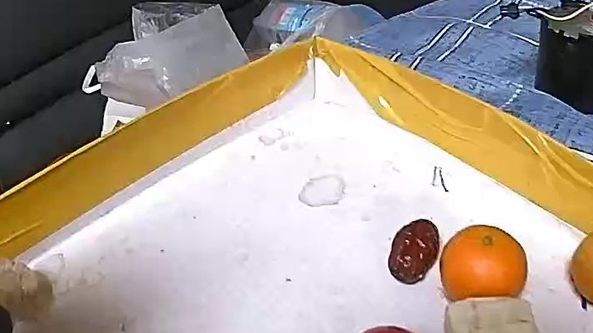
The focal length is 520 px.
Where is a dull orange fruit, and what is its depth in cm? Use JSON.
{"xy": [483, 259], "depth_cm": 18.6}
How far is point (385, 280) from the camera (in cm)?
21.6
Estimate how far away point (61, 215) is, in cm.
23.4
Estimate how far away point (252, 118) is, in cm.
29.0
